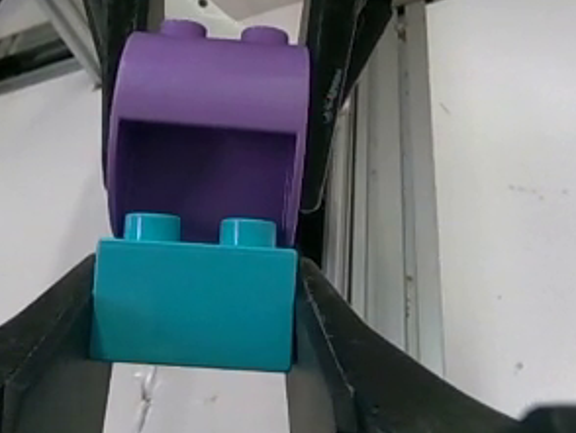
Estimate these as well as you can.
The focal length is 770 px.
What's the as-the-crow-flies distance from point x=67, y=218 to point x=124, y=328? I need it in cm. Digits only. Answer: 66
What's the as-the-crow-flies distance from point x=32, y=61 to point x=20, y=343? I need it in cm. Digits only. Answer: 103
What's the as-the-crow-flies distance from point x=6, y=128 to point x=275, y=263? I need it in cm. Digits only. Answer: 87
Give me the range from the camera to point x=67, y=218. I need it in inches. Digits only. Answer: 29
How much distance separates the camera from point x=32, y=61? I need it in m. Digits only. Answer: 1.05
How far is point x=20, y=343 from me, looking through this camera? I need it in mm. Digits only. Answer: 96
